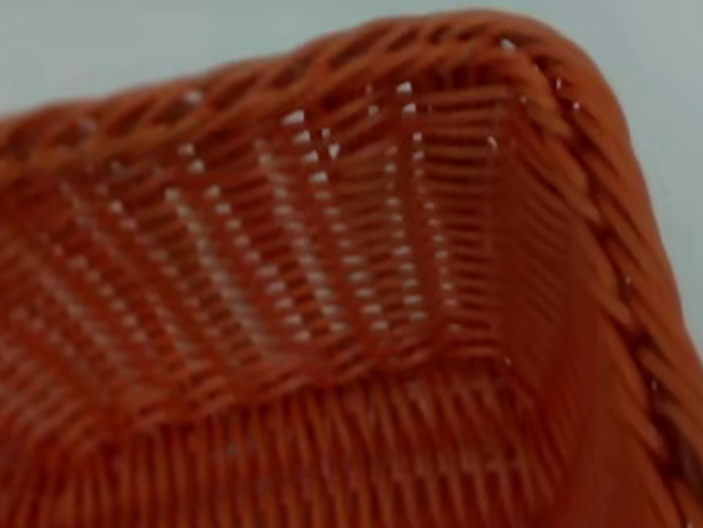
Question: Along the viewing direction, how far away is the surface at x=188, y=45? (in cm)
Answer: 44.8 cm

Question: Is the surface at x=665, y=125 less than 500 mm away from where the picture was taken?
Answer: yes

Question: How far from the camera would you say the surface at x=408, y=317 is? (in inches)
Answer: 14.2 in

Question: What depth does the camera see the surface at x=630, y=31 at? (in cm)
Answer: 44.8 cm

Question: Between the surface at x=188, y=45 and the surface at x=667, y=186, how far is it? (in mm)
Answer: 177 mm

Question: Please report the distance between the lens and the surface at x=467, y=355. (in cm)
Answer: 36.4 cm

